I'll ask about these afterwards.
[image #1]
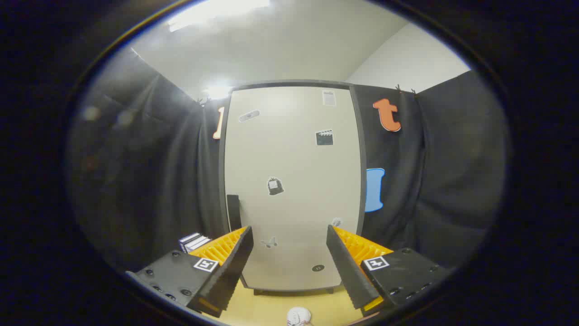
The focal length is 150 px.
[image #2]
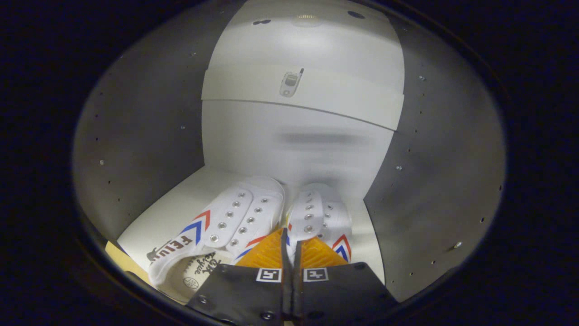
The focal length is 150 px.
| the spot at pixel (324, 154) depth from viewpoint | 24.4 cm. |
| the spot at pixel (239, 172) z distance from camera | 28.7 cm. |
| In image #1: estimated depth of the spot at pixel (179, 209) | 70.6 cm. |
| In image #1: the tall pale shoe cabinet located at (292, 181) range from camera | 34.5 cm. |
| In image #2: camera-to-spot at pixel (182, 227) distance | 14.3 cm. |
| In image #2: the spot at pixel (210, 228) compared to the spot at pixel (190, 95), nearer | The spot at pixel (210, 228). |
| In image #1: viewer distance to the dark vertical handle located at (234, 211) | 32.5 cm. |
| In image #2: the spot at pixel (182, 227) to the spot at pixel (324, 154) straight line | 25.5 cm. |
